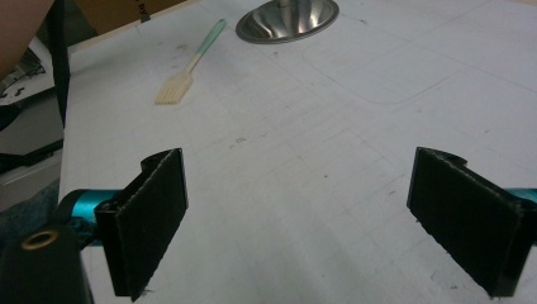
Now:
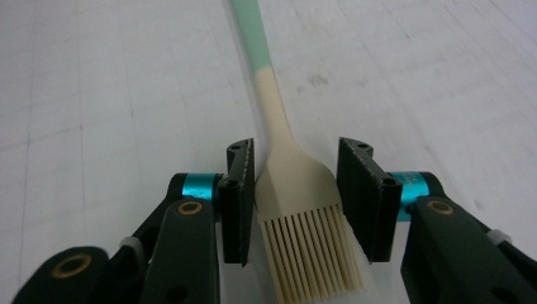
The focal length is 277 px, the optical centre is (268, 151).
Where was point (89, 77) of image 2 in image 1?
[119, 170]
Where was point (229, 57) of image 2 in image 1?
[193, 141]
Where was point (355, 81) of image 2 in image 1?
[259, 135]
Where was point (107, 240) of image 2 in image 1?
hidden
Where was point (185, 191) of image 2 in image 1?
on the gripper
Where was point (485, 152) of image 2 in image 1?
[329, 151]
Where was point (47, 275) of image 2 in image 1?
on the gripper
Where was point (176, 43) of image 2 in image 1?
[164, 142]
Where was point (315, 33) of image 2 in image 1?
[238, 118]
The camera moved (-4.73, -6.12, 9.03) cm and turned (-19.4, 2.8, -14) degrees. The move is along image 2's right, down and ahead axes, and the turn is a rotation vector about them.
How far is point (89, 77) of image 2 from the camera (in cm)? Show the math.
Same point in image 1: (119, 170)
Lens distortion: small
Without the rotation = (119, 170) rotated by (19.4, -2.8, 14) degrees = (103, 32)
Shift in y = 32 − 77 = -45 px
Pixels from centre = 32 − 151 = -119 px
Depth = (focal length × move down − pixels from centre × move ahead) / shift = (277 × (-6.12) − (-119) × 9.03) / (-45) = (-1695.24 − (-1074.57)) / (-45) = -620.67 / (-45) = 13.8 cm
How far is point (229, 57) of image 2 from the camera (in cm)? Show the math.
Same point in image 1: (193, 141)
Lens distortion: small
Without the rotation = (193, 141) rotated by (19.4, -2.8, 14) degrees = (188, 20)
Shift in x = 188 − 229 = -41 px
Pixels from centre = 188 − 268 = -80 px
Depth = (focal length × move right − pixels from centre × move ahead) / shift = (277 × (-4.73) − (-80) × 9.03) / (-41) = (-1310.21 − (-722.4)) / (-41) = -587.81 / (-41) = 14.3 cm
